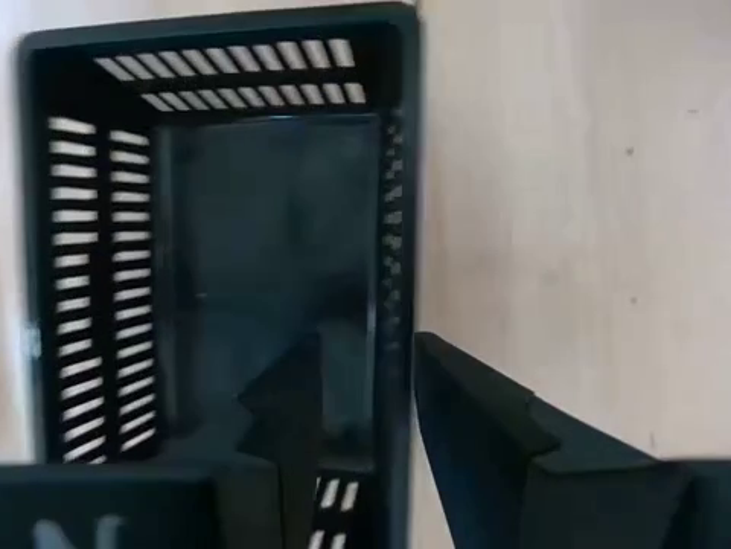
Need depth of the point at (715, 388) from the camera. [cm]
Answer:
16.1
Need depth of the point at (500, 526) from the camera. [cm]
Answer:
6.8
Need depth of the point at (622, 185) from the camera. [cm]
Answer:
15.9
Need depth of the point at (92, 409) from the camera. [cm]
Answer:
15.5
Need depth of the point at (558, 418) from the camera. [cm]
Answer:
6.9
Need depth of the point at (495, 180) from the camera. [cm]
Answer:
16.6
